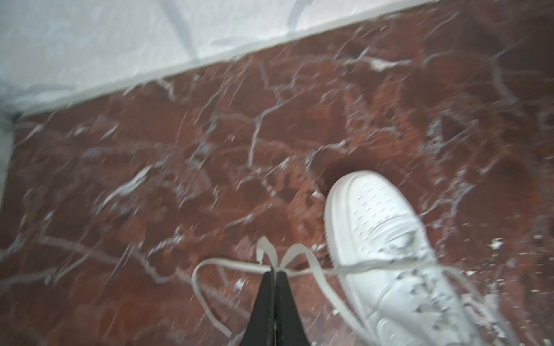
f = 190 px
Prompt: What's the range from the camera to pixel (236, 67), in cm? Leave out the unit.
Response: 36.2

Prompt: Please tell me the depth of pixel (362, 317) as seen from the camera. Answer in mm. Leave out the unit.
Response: 211

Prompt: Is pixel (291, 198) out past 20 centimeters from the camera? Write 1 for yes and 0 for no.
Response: 1

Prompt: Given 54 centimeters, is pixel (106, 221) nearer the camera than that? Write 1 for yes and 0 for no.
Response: 1

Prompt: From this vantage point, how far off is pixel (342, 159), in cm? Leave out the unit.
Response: 29.4

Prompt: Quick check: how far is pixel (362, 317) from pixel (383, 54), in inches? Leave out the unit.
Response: 14.9

